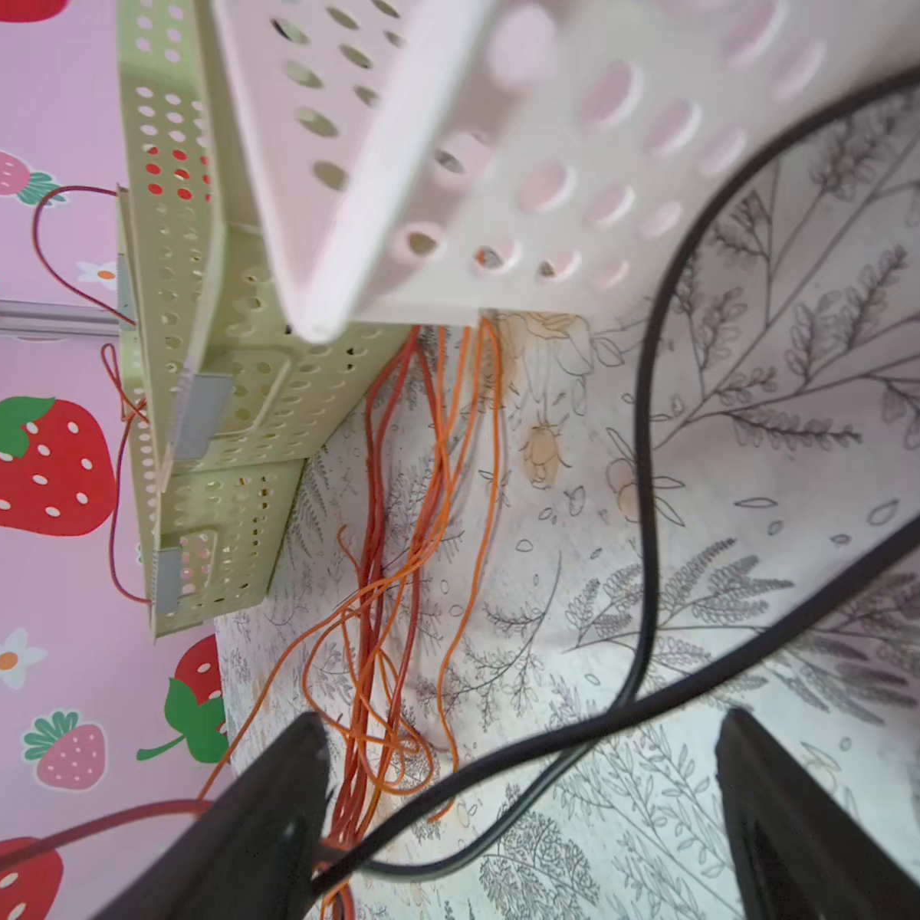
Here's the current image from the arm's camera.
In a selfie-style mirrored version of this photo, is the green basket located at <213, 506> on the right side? yes
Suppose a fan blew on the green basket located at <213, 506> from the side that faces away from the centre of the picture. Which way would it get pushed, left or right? right
